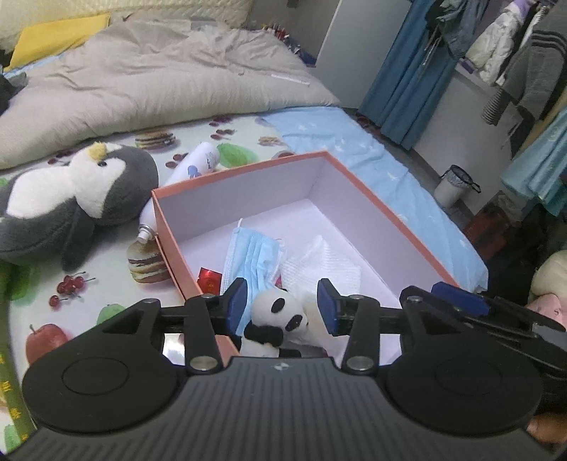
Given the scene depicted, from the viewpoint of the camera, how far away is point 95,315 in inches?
10.93

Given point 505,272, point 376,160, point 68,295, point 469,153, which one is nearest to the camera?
point 68,295

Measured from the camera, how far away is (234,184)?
380 mm

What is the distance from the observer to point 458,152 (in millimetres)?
1801

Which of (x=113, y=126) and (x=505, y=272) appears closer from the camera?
(x=113, y=126)

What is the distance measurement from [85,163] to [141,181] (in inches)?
3.71

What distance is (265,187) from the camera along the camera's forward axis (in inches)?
17.01

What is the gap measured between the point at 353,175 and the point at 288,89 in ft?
1.69

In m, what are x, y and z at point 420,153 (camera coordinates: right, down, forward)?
(1.247, -0.629, 2.119)

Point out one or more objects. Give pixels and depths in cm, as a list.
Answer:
- penguin plush (74,198): 28.7 cm
- orange box (358,184): 42.4 cm
- grey duvet (159,78): 54.3 cm
- bed (106,269): 32.5 cm
- white spray bottle (200,158): 45.2 cm
- panda plush (278,321): 27.1 cm

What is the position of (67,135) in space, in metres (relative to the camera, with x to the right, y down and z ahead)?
(-0.451, -0.182, 0.395)

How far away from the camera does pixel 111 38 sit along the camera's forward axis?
0.67 m

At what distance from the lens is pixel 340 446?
3.4 cm

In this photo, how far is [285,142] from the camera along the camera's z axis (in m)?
0.65

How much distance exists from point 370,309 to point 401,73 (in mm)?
2401

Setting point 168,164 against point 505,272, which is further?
point 505,272

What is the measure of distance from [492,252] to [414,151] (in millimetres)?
1248

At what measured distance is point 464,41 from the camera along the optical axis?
2.696 feet
